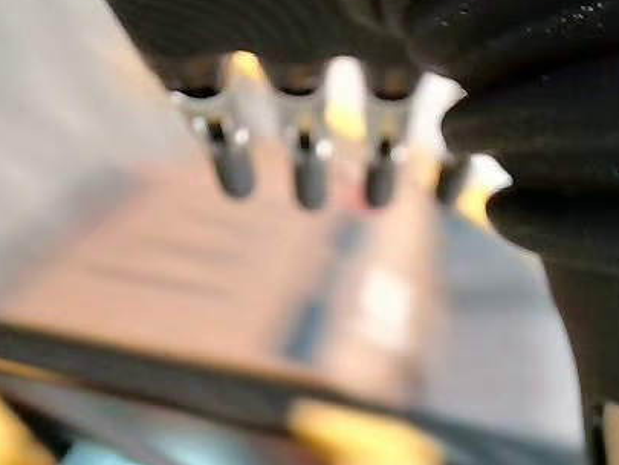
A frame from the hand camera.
What's the depth of the spot at (580, 147) in this frame?
1. 3.0 cm
2. 1.5 cm
3. 0.8 cm
4. 5.8 cm
4
What's the depth of the spot at (618, 448) in this frame?
1. 7.1 cm
2. 3.6 cm
3. 1.8 cm
4. 0.9 cm
1
What's the depth of the spot at (599, 268) in this frame?
1. 6.0 cm
2. 3.7 cm
1
